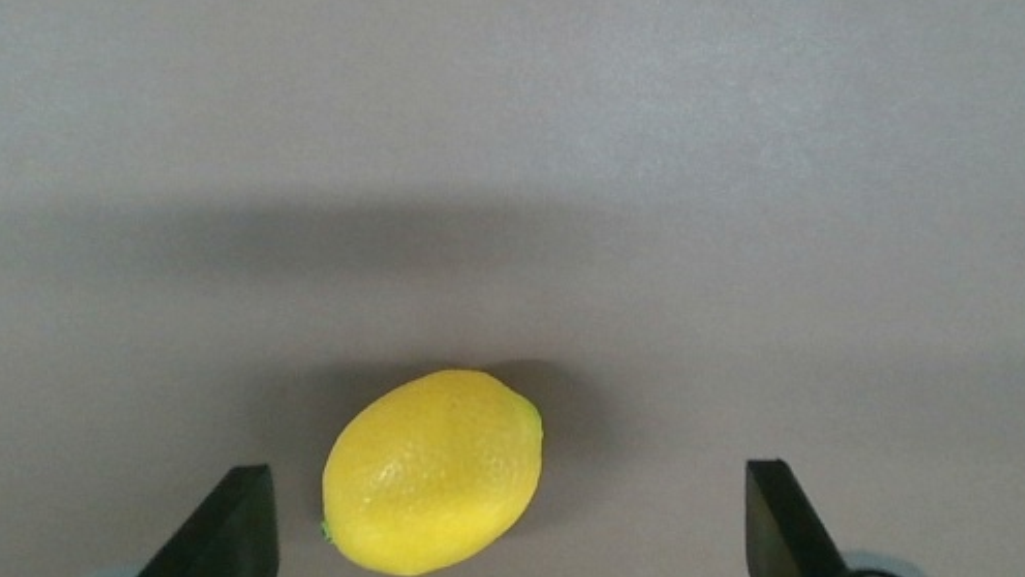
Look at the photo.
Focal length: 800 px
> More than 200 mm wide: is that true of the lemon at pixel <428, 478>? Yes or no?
No.
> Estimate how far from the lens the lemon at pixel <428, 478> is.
266 mm from the camera.
